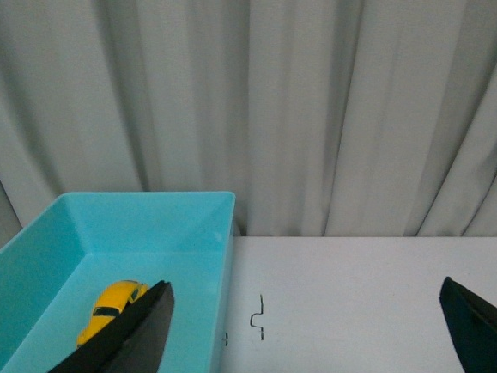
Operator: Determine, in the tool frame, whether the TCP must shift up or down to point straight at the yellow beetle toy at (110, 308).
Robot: Down.
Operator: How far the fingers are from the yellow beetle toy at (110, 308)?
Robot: 33.5 cm.
